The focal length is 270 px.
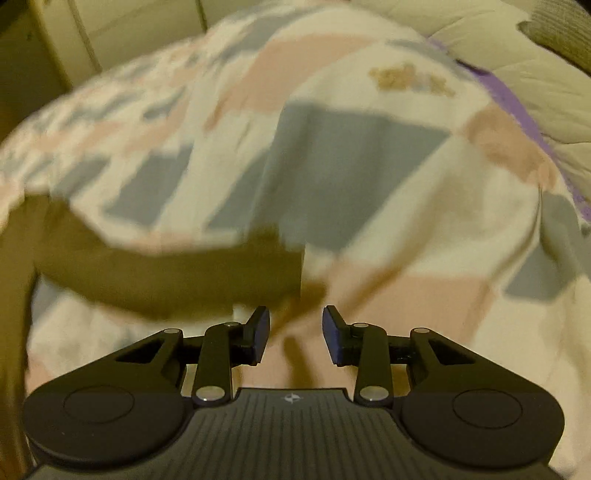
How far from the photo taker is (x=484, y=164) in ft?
0.534

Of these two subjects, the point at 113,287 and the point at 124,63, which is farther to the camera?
the point at 124,63

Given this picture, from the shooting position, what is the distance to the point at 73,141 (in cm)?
48.3

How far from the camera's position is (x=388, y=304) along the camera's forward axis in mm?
159

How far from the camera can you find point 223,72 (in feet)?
0.872

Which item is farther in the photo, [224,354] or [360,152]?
[360,152]

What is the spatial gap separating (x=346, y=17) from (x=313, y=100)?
5.41 inches

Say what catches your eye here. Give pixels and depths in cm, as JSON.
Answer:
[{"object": "sleeve", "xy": [166, 281], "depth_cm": 21.2}, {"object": "quilt", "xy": [369, 166], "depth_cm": 17.3}]

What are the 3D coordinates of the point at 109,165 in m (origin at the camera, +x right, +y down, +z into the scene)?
(-0.319, -0.146, 0.379)

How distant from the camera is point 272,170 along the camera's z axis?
7.34 inches

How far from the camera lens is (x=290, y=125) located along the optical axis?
189 millimetres

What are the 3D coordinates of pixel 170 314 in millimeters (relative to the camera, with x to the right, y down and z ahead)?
(-105, 53, 212)

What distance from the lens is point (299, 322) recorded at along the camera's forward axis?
168mm

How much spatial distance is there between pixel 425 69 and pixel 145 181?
349mm

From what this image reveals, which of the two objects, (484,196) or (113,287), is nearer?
(484,196)

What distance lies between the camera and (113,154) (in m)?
0.394

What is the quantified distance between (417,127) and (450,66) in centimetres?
10.6

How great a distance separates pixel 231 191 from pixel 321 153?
74mm
